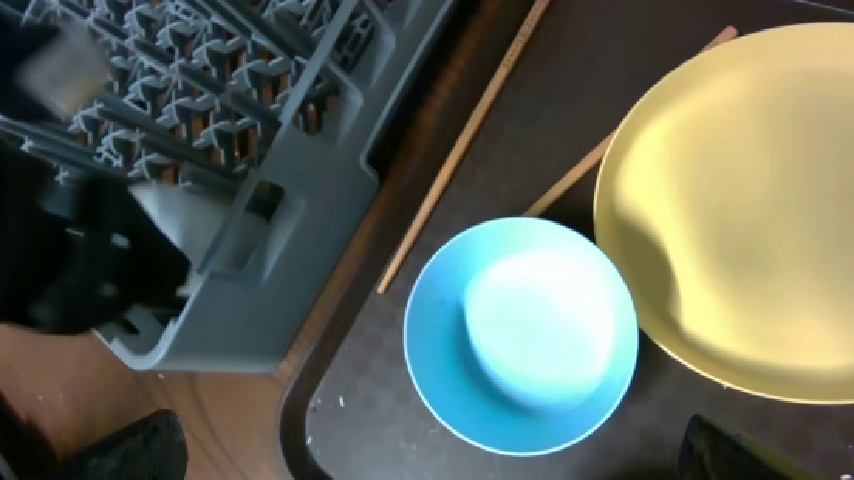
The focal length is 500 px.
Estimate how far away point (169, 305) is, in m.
0.275
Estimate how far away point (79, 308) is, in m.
0.202
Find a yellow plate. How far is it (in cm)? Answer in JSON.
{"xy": [761, 189], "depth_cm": 26.0}
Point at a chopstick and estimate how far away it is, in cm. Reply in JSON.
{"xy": [727, 34], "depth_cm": 27.4}
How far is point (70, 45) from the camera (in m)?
0.214
